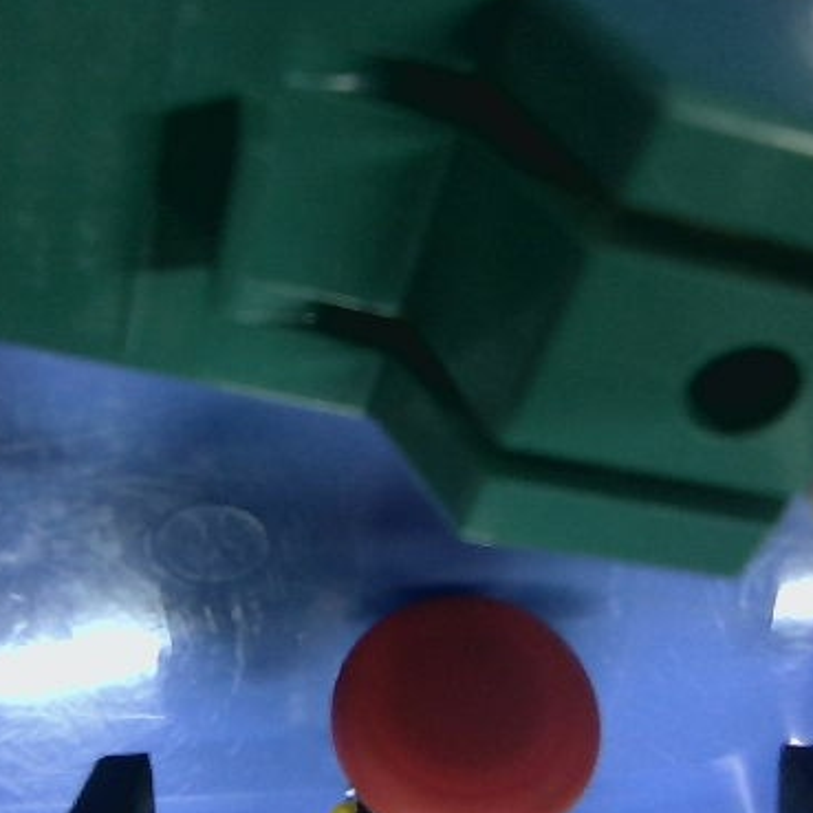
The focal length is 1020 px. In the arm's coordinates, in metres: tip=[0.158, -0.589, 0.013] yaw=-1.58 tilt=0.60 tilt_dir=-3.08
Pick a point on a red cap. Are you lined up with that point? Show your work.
Red cap: at (468, 734)
Spot straight below the gripper: (457, 768)
Offset right in the image: about 0.000 m
Offset up in the image: about 0.022 m
Image right, in the arm's axes = (cos(yaw), sin(yaw)) = (cos(-1.58), sin(-1.58)) = (-0.009, -1.000)
Image up, in the arm's axes = (-sin(yaw), cos(yaw)) = (1.000, -0.009)
Move = offset right * image right + offset up * image up = 0.000 * (-0.009, -1.000) + 0.022 * (1.000, -0.009) = (0.022, 0.000) m
New position = tip + move = (0.158, -0.589) + (0.022, 0.000) = (0.180, -0.589) m
Distance to move = sqrt(0.022^2 + 0.000^2) = 0.022 m
Lined up (within 0.02 m)? 0.022 >= 0.02, so no
